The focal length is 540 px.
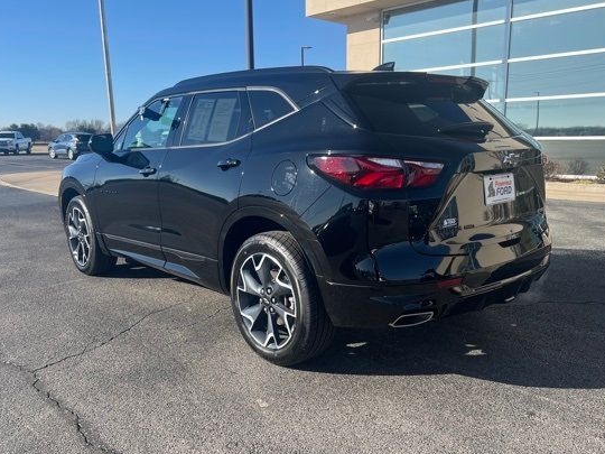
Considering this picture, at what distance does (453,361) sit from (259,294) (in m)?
1.30

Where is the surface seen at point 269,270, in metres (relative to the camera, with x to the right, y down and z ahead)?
(-0.21, 0.27, 3.38)

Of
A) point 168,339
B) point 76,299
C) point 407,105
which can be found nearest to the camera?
point 407,105

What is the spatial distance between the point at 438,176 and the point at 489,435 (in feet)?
4.36

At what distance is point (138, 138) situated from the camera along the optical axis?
4819mm

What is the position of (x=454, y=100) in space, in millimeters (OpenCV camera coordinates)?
(970, -808, 3454)

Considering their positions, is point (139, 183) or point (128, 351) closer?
point (128, 351)

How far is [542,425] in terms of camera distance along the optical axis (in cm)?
264

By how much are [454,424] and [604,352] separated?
1.42 metres

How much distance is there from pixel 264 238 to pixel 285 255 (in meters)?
0.21

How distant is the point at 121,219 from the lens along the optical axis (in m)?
4.87

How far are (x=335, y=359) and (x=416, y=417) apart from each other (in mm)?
807

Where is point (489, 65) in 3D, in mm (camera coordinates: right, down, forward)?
(5551, -4795, 16085)

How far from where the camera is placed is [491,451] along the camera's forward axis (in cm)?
246

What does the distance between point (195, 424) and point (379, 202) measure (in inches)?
58.9

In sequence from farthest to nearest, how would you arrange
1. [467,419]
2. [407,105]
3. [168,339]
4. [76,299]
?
1. [76,299]
2. [168,339]
3. [407,105]
4. [467,419]

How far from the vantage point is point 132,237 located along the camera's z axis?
187 inches

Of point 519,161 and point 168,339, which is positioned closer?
point 519,161

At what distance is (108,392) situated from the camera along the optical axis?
124 inches

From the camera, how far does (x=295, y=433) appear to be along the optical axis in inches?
105

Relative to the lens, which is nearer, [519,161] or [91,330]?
[519,161]

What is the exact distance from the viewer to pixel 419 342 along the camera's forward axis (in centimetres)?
368

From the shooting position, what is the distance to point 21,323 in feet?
14.3
